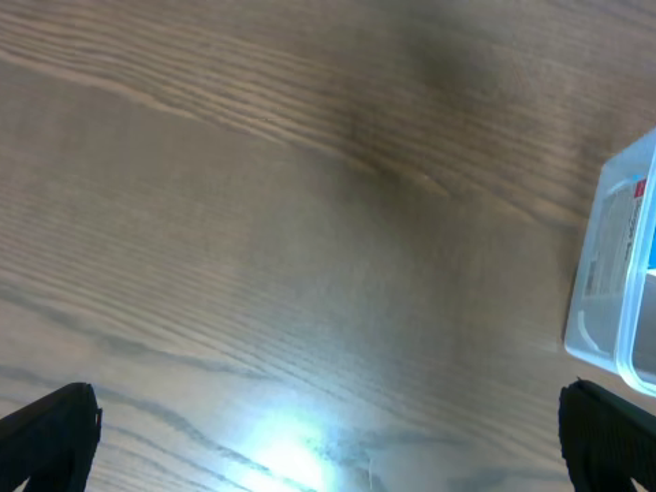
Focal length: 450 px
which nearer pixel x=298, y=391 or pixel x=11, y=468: Pixel x=11, y=468
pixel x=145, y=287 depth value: 363 millimeters
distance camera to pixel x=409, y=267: 355 millimeters
